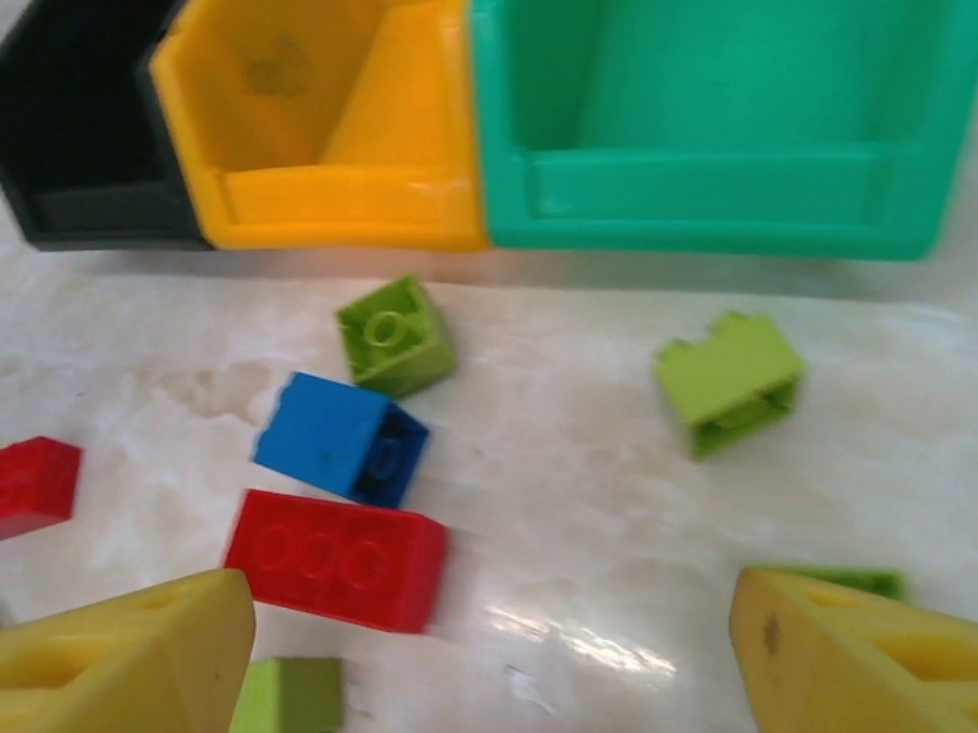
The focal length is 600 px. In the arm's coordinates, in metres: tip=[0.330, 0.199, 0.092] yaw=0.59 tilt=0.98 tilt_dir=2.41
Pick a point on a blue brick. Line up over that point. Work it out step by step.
Blue brick: at (333, 435)
Spot straight below the gripper: (596, 636)
Gap right in the image ~ -0.067 m
Gap up in the image ~ 0.054 m
Image right, in the arm's axes = (cos(yaw), sin(yaw)) = (cos(0.59), sin(0.59)) = (0.831, 0.556)
Image up, in the arm's axes = (-sin(yaw), cos(yaw)) = (-0.556, 0.831)
Move = gap right * image right + gap up * image up = -0.067 * (0.831, 0.556) + 0.054 * (-0.556, 0.831) = (-0.086, 0.008) m
Goal = tip + move = (0.330, 0.199) + (-0.086, 0.008) = (0.244, 0.207) m
Distance to move = sqrt((-0.086)**2 + 0.008**2) = 0.086 m
Lined up before the move (within 0.02 m)? 0.086 >= 0.02, so no
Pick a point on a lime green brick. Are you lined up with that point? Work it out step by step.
Lime green brick: at (391, 329)
Spot straight below the gripper: (596, 636)
Gap right in the image ~ -0.057 m
Gap up in the image ~ 0.097 m
Image right, in the arm's axes = (cos(yaw), sin(yaw)) = (cos(0.59), sin(0.59)) = (0.831, 0.556)
Image up, in the arm's axes = (-sin(yaw), cos(yaw)) = (-0.556, 0.831)
Move = gap right * image right + gap up * image up = -0.057 * (0.831, 0.556) + 0.097 * (-0.556, 0.831) = (-0.101, 0.049) m
Goal = tip + move = (0.330, 0.199) + (-0.101, 0.049) = (0.229, 0.248) m
Distance to move = sqrt((-0.101)**2 + 0.049**2) = 0.112 m
Lined up (within 0.02 m)? 0.112 >= 0.02, so no
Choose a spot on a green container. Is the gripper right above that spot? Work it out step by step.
Green container: at (691, 125)
Spot straight below the gripper: (596, 636)
Gap right in the image ~ 0.052 m
Gap up in the image ~ 0.168 m
Image right, in the arm's axes = (cos(yaw), sin(yaw)) = (cos(0.59), sin(0.59)) = (0.831, 0.556)
Image up, in the arm's axes = (-sin(yaw), cos(yaw)) = (-0.556, 0.831)
Move = gap right * image right + gap up * image up = 0.052 * (0.831, 0.556) + 0.168 * (-0.556, 0.831) = (-0.050, 0.169) m
Goal = tip + move = (0.330, 0.199) + (-0.050, 0.169) = (0.280, 0.368) m
Distance to move = sqrt((-0.050)**2 + 0.169**2) = 0.176 m
Lined up (within 0.02 m)? 0.176 >= 0.02, so no
